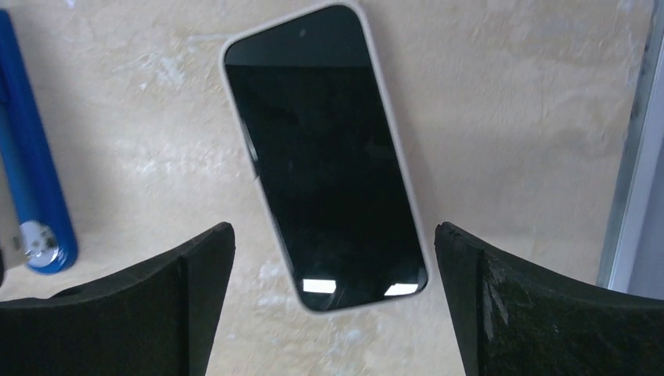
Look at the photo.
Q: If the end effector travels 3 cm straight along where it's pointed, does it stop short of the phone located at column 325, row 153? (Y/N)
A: Y
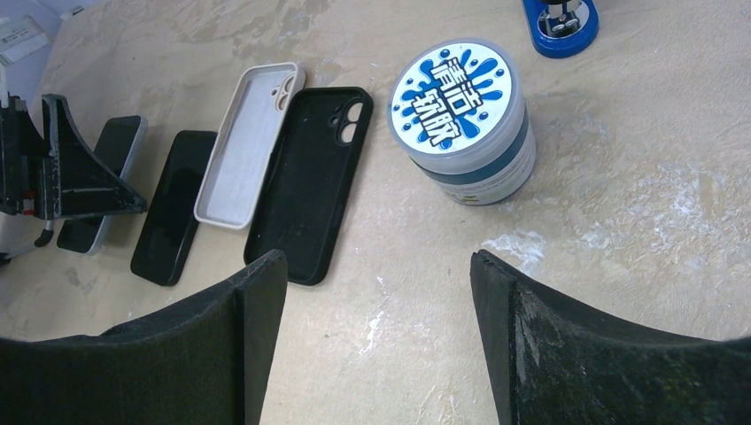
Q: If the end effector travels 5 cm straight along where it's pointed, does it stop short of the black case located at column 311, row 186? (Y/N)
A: Y
